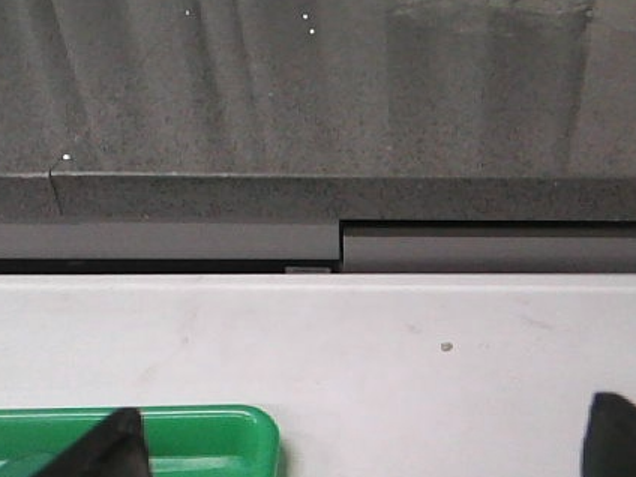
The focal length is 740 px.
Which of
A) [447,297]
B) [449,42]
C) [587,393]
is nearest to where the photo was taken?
[587,393]

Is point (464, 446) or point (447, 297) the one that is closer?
point (464, 446)

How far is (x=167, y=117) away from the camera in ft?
2.18

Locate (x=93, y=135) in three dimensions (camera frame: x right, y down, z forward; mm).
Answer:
(-188, -86, 637)

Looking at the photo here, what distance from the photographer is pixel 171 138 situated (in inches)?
24.83

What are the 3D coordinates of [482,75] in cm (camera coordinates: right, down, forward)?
(16.3, -16.2, 73.0)

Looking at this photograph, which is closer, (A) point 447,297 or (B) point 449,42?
(A) point 447,297

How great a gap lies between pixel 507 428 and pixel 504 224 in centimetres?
19.2

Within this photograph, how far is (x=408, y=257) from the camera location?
62.3 centimetres

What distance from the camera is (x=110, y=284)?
0.62m

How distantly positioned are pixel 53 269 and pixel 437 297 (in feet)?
1.07

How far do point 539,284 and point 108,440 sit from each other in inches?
21.29

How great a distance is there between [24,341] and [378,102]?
1.183 ft

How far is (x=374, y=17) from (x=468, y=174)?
394 millimetres

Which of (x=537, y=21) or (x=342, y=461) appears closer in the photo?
(x=342, y=461)

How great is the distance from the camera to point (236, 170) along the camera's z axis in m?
0.58

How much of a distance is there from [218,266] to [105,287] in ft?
0.30

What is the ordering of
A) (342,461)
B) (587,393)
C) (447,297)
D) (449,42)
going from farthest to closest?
(449,42) → (447,297) → (587,393) → (342,461)

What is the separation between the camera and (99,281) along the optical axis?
629 millimetres

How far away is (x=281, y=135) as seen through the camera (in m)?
0.63

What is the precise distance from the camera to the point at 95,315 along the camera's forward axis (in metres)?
0.59

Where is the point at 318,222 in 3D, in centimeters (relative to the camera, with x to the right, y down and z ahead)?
(0.1, -1.3, 60.6)

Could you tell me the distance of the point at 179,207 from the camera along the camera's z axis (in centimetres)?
59.1
